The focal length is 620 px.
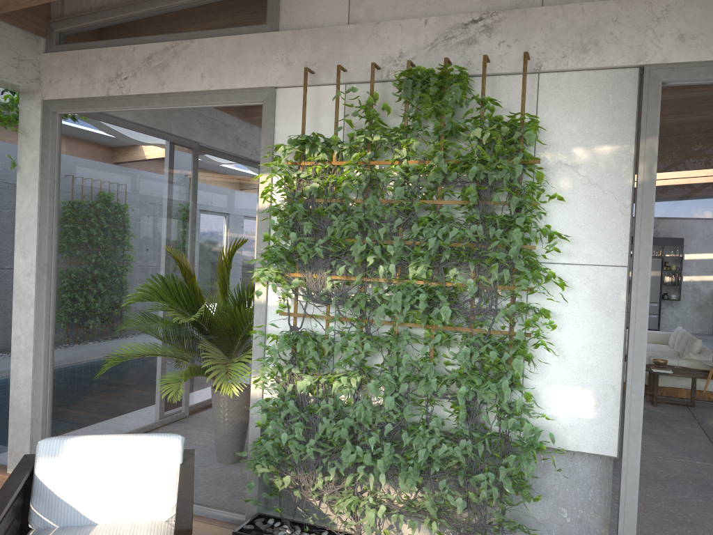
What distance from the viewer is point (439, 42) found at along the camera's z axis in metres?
3.30

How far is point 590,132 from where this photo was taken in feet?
10.1

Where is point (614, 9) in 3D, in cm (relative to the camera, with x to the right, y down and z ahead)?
(125, -125, 300)

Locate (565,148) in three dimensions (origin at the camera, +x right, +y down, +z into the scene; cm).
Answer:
(105, -60, 311)

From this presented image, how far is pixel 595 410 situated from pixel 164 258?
8.92ft

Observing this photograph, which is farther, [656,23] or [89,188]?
[89,188]

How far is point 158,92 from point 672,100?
297 centimetres

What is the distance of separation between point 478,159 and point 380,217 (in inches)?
23.1

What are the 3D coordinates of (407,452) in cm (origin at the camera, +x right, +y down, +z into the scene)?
(27, 98, 328)

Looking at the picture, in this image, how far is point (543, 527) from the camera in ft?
10.6

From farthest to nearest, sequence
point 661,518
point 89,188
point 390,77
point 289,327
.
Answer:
point 89,188 → point 289,327 → point 390,77 → point 661,518

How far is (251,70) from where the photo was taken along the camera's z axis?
12.2ft

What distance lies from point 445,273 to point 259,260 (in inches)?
44.8

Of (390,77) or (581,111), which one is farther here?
(390,77)

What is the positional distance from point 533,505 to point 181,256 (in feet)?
8.34

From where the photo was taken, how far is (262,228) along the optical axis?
3.70 metres

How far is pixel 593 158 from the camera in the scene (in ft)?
10.1

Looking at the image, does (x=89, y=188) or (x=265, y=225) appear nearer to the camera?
(x=265, y=225)

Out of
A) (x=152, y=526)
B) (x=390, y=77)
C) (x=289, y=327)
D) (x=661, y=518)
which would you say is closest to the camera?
(x=152, y=526)

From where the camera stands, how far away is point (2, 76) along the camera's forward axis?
403 centimetres

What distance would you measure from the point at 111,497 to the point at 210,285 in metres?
1.42

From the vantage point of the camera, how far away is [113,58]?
4071mm

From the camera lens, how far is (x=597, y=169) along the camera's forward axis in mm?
3059
